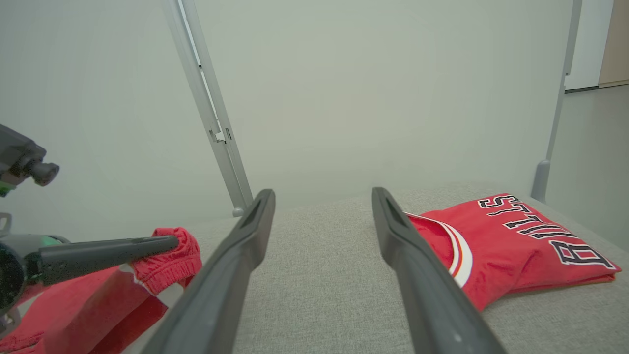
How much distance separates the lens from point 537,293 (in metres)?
0.233

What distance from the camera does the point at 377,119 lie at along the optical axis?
71.2cm

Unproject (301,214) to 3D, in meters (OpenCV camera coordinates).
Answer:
(-0.024, 0.075, 0.466)

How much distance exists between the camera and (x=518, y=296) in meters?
0.235

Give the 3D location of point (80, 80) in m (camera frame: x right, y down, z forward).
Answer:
(-0.667, -0.270, 0.661)

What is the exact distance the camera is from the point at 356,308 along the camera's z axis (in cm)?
25.5

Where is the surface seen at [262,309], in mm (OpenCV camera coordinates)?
(-58, 151, 272)

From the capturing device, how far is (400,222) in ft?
0.302

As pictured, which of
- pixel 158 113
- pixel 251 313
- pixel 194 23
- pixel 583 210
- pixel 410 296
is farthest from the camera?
pixel 583 210

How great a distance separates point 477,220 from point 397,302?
0.160m

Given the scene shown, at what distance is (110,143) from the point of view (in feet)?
2.401

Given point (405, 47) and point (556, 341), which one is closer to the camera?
point (556, 341)

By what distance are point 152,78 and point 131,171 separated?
0.307m

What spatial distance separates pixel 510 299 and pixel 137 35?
0.916 m

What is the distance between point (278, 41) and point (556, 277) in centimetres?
69.4

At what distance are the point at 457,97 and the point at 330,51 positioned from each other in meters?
0.385

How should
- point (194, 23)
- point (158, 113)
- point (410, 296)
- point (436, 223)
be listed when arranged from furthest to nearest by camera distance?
point (158, 113)
point (194, 23)
point (436, 223)
point (410, 296)

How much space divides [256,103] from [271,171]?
0.685ft

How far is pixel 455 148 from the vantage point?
2.455 feet

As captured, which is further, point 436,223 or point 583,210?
point 583,210

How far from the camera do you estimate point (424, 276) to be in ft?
0.229

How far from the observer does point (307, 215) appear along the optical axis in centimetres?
46.2

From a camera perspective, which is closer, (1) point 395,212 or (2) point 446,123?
(1) point 395,212
